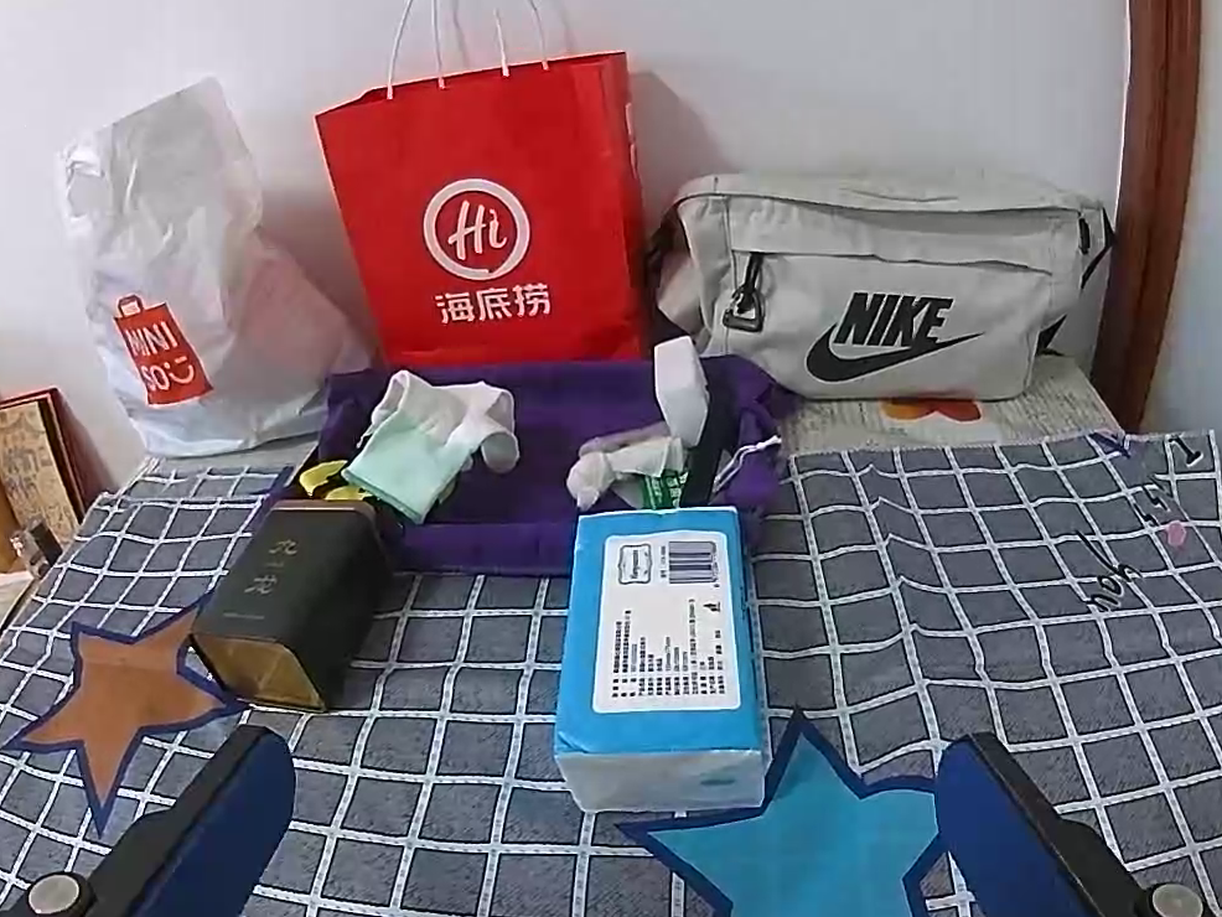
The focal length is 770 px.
<question>A tally swapped the sizes of the two items. Which item, the blue box at (659, 721) or the grey Nike bag at (859, 290), did it record as the small one?</question>
<answer>the grey Nike bag</answer>
<question>In a largest-first ranking, would it be wrong to place the grey Nike bag at (859, 290) ahead of the blue box at (659, 721)?</question>
<answer>no</answer>
